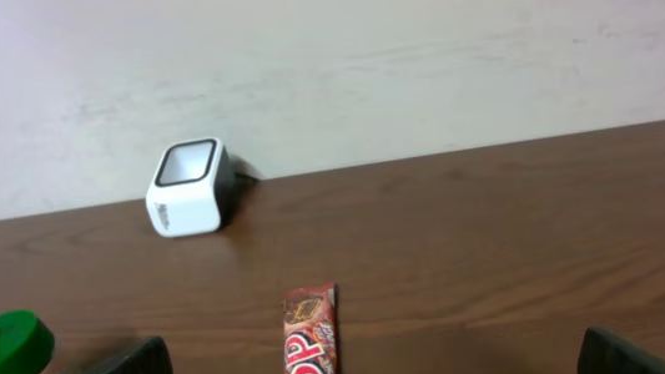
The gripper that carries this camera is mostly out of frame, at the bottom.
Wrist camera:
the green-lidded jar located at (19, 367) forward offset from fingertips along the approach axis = 11.2 cm.
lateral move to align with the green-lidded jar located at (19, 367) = Left: 21.4 cm.
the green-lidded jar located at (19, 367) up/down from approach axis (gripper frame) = Down: 11.1 cm.
